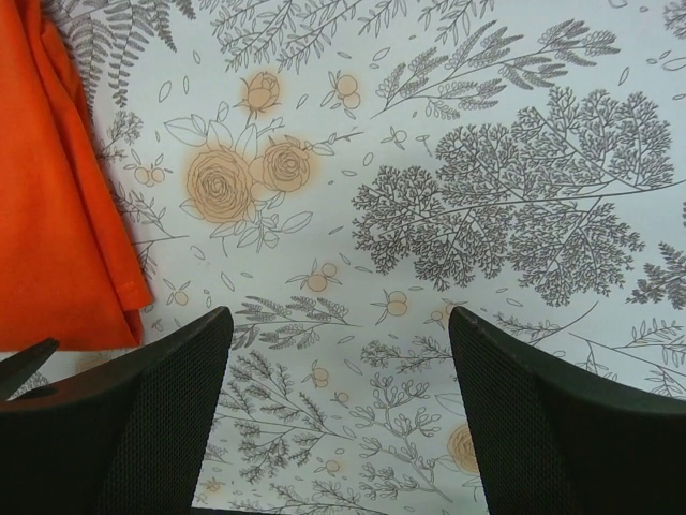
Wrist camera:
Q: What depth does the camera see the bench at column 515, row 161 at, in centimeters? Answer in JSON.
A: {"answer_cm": 20.5}
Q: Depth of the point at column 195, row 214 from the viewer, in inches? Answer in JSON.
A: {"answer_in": 9.6}
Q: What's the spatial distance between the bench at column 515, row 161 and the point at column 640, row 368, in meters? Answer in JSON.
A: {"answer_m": 0.132}
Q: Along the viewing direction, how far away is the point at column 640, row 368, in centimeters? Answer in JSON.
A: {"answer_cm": 22.3}
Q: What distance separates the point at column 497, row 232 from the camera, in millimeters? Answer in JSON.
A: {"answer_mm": 217}
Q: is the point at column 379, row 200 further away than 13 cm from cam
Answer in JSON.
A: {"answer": true}
